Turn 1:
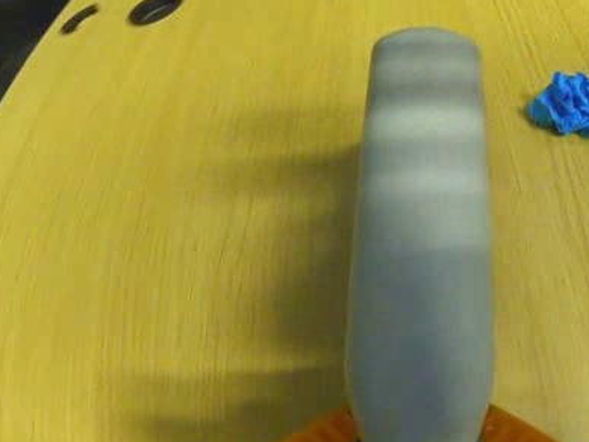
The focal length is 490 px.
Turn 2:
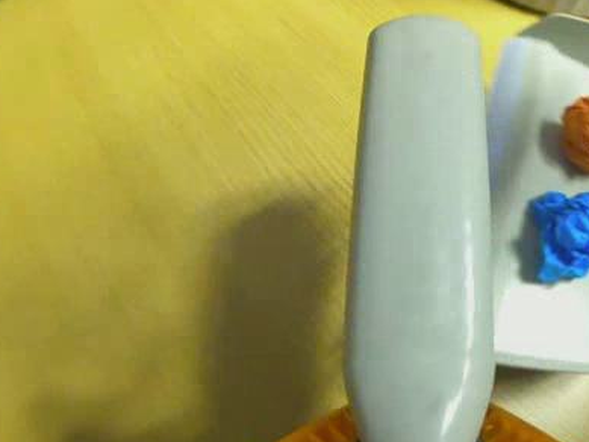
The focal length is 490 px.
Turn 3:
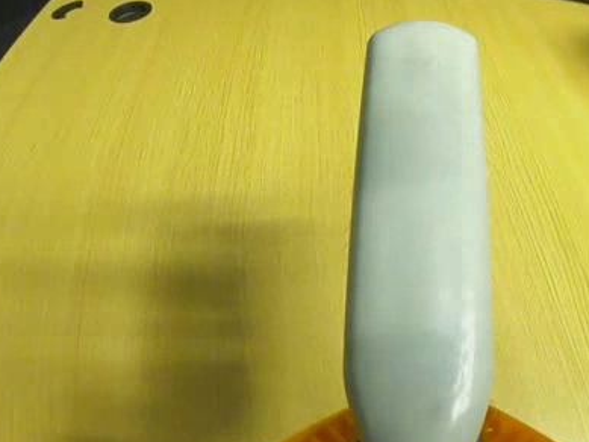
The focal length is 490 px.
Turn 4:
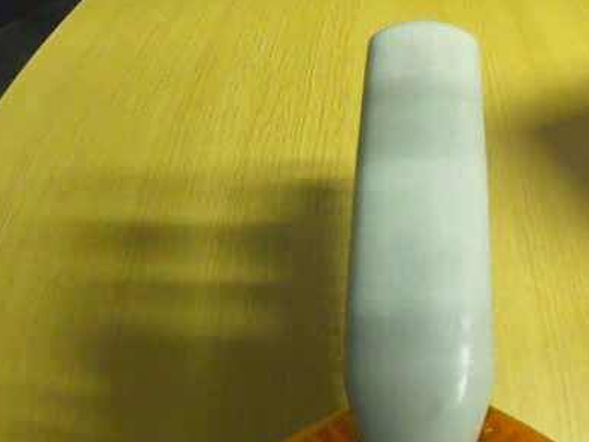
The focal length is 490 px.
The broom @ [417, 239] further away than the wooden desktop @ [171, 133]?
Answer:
No
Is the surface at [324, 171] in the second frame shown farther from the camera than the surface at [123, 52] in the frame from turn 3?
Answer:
No
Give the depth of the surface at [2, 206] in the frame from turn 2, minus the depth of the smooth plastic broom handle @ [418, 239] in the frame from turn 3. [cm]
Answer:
15.2 centimetres
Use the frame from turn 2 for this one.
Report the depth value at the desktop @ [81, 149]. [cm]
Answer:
28.0 centimetres
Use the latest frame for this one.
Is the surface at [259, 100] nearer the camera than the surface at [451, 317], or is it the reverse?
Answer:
The surface at [451, 317]
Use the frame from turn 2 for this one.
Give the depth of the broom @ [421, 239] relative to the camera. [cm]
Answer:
11.3 centimetres
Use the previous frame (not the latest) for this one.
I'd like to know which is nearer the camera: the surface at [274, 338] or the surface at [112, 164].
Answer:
The surface at [274, 338]
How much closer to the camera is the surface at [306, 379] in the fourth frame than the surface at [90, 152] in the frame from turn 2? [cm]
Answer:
6.4 centimetres
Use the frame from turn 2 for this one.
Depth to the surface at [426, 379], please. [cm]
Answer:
10.2 centimetres
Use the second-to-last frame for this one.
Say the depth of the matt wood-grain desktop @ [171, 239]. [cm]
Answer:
33.5 centimetres
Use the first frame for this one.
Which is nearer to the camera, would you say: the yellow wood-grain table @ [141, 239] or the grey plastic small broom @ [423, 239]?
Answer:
The grey plastic small broom
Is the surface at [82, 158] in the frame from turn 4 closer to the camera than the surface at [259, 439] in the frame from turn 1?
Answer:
No
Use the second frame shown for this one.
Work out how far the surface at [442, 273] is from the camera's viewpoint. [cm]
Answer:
10.9 centimetres
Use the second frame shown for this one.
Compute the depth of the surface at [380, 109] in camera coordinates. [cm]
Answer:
12.6 centimetres
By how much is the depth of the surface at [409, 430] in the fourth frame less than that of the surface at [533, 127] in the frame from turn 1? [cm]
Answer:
12.9 centimetres
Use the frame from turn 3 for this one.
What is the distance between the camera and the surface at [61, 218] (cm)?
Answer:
34.3 centimetres
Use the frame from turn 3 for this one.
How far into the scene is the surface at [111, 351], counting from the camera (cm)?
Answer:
28.6 centimetres
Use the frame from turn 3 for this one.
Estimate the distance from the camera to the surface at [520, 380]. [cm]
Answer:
27.3 centimetres
